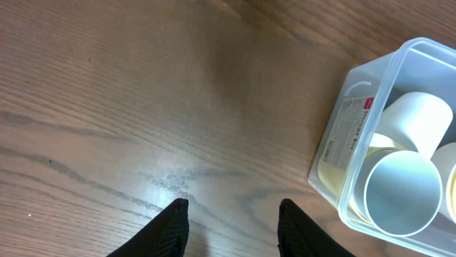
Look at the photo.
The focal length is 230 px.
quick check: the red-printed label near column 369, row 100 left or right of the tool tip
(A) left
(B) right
(B)
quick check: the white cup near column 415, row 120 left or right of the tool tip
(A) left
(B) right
(B)
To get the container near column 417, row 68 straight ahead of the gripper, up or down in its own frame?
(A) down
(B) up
(B)
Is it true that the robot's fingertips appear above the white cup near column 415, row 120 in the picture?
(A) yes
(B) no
(B)
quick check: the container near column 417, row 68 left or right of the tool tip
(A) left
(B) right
(B)
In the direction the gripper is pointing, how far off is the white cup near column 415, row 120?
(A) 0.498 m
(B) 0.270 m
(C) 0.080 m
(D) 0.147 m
(D)
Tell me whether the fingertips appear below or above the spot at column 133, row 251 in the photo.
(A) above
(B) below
(A)
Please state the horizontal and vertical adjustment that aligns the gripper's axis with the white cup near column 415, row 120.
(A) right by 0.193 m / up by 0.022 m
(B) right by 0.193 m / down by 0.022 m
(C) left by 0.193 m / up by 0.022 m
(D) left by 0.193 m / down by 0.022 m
(B)
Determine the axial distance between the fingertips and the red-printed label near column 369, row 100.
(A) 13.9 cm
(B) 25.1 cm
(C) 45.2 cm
(A)
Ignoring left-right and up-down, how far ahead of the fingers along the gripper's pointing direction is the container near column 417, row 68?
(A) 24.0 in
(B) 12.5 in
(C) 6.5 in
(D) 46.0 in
(C)
